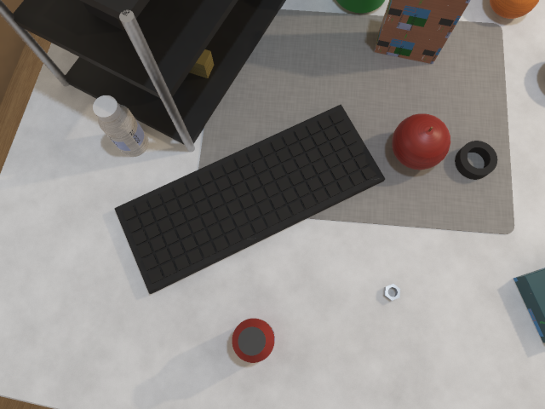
(1) So which is further, pixel (503,95) or the bottle seen at (120,126)? Use a full sentence.
Solution: Out of pixel (503,95) and the bottle seen at (120,126), the one further from the camera is pixel (503,95).
(2) The keyboard seen at (246,198) — depth? Use a full sentence.
Solution: The z-distance from the camera to the keyboard seen at (246,198) is 23.8 inches.
(3) depth check: pixel (317,91) beyond pixel (64,31)? (Y/N)
Solution: Y
(4) Estimate the camera's range to pixel (478,333). Tell me briefly.
Solution: The camera is separated from pixel (478,333) by 22.5 inches.
(5) I want to know how far pixel (289,230) is from the camera. Tell me briefly.
Solution: The distance from the camera to pixel (289,230) is 24.1 inches.
(6) Depth estimate for pixel (418,162), please. Use a full sentence.
Solution: From where the picture was taken, pixel (418,162) is about 23.0 inches away.
